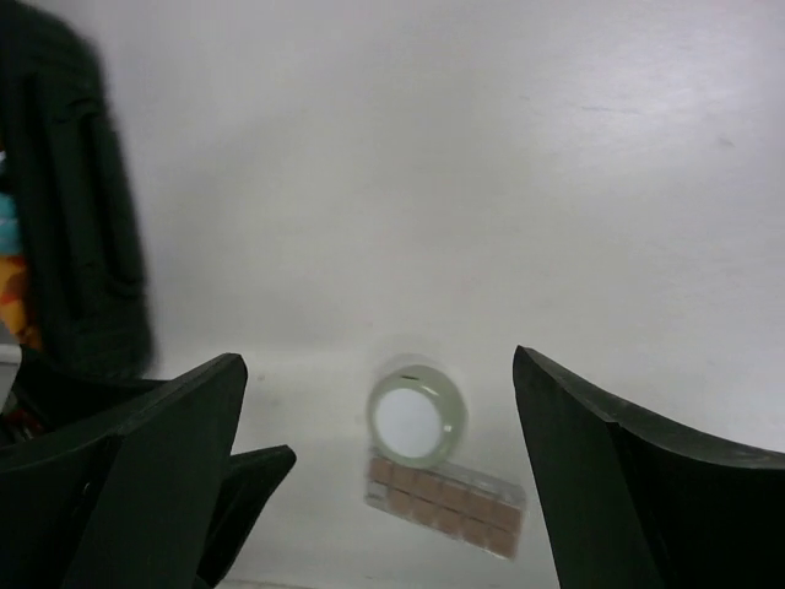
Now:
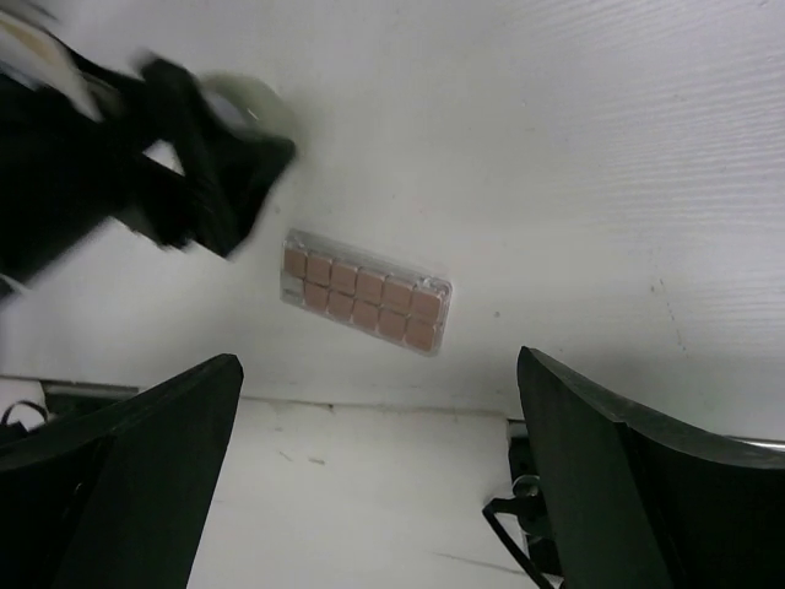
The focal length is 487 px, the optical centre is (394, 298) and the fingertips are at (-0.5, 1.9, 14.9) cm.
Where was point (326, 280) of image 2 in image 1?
[410, 488]
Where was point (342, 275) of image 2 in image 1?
[426, 484]
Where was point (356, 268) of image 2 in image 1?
[439, 478]
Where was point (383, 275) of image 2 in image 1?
[464, 486]
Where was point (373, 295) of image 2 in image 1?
[455, 503]
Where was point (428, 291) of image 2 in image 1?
[507, 502]
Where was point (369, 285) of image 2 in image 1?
[451, 494]
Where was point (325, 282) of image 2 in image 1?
[409, 490]
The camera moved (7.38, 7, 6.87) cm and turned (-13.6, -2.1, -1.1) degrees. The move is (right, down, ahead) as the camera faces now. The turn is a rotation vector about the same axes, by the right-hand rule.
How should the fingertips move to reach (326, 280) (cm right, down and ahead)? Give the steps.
Match in image 1: (410, 488)
Lens distortion: small
Corrected for the turn = (410, 488) rotated by (13.6, 2.1, 1.1) degrees = (424, 365)
Disparity in x = 424 − 326 = 98 px
Pixels from centre = 424 − 394 = 30 px
Depth = (focal length × move right − pixels from centre × move ahead) ÷ disparity = (487 × 7.38 − 30 × 6.87) ÷ 98 = (3594.06 − 206.1) ÷ 98 = 3387.96 ÷ 98 = 34.6 cm
Right of the camera = (x − centre x) × depth ÷ focal length = (326 − 394) × 34.6 ÷ 487 = -4.8 cm
Down from the camera = (y − centre y) × depth ÷ focal length = (280 − 298) × 34.6 ÷ 487 = -1.3 cm
Offset = (right, down, depth) − fingertips = (-4.8, -1.3, 34.6) − (-0.5, 1.9, 14.9) = (-4.3, -3.2, 19.7) cm
Between the fingers? no
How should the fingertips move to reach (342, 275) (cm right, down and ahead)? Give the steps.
Match in image 1: (426, 484)
Lens distortion: small
Corrected for the turn = (426, 484) rotated by (13.6, 2.1, 1.1) degrees = (439, 361)
Disparity in x = 439 − 342 = 97 px
Pixels from centre = 439 − 394 = 45 px
Depth = (focal length × move right − pixels from centre × move ahead) ÷ disparity = (487 × 7.38 − 45 × 6.87) ÷ 97 = (3594.06 − 309.15) ÷ 97 = 3284.91 ÷ 97 = 33.9 cm
Right of the camera = (x − centre x) × depth ÷ focal length = (342 − 394) × 33.9 ÷ 487 = -3.6 cm
Down from the camera = (y − centre y) × depth ÷ focal length = (275 − 298) × 33.9 ÷ 487 = -1.6 cm
Offset = (right, down, depth) − fingertips = (-3.6, -1.6, 33.9) − (-0.5, 1.9, 14.9) = (-3.1, -3.5, 19.0) cm
Between the fingers? no
